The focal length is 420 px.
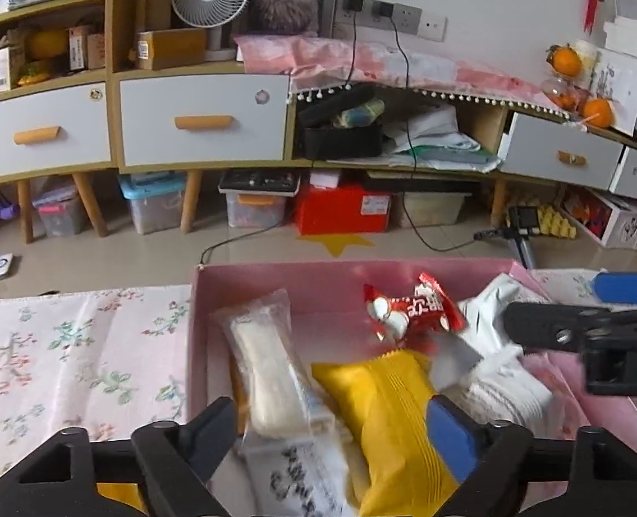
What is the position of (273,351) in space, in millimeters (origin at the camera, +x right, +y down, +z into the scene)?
(-24, 49, 220)

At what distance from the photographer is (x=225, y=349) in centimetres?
26.3

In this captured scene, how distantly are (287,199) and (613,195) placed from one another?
3.686 feet

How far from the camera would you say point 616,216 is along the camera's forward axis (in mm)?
1171

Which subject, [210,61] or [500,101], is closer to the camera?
[210,61]

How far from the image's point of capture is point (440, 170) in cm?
100.0

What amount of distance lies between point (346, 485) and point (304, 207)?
0.880 m

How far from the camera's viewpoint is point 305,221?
3.414 feet

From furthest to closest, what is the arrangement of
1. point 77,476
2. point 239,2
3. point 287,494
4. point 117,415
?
point 239,2 > point 117,415 > point 287,494 > point 77,476

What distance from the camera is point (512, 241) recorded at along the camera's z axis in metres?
1.049

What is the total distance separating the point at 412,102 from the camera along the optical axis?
1.033m

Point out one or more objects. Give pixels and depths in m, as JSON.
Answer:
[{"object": "yellow packet", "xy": [389, 420], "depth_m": 0.178}, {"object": "pink box", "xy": [277, 273], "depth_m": 0.281}, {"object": "floral cloth", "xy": [24, 364], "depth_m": 0.237}]

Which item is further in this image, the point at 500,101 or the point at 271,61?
the point at 500,101

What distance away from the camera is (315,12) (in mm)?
991

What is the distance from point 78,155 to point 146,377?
789mm

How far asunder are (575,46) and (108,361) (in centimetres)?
153.0

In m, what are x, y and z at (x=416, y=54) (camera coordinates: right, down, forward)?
(0.232, -0.504, 0.921)

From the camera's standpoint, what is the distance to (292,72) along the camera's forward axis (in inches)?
32.72
